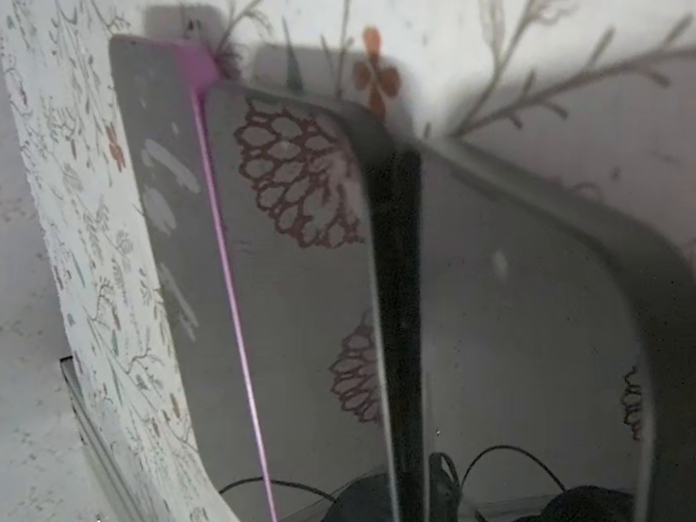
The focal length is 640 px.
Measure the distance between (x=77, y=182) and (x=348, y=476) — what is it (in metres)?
0.277

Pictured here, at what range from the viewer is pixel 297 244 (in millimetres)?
137

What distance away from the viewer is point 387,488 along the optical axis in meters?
0.124

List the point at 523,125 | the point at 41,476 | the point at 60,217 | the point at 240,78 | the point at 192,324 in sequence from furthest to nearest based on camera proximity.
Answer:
1. the point at 41,476
2. the point at 60,217
3. the point at 192,324
4. the point at 240,78
5. the point at 523,125

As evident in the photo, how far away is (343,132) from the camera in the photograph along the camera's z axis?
0.110 m

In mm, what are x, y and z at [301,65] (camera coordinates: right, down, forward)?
(-7, -37, 141)

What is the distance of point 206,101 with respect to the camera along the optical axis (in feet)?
0.527

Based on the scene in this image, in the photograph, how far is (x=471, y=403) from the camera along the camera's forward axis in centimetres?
9.4

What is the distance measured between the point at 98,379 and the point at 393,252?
16.58 inches

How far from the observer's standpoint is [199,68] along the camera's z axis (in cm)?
16.4

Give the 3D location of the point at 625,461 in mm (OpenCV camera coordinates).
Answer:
(31, 22, 66)

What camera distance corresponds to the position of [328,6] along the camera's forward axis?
0.126 metres

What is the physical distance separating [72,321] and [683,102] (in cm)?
49.7

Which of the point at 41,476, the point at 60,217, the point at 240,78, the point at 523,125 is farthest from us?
the point at 41,476

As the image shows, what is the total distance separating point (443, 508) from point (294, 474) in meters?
0.074

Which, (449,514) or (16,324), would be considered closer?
(449,514)

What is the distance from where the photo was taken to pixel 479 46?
0.301 feet

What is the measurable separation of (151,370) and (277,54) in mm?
222

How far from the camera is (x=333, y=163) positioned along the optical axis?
11.5cm

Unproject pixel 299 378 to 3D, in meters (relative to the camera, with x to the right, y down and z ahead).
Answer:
(-0.009, 0.025, 0.154)

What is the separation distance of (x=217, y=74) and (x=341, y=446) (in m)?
0.085

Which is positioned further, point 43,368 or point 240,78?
point 43,368

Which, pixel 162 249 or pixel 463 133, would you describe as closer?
pixel 463 133
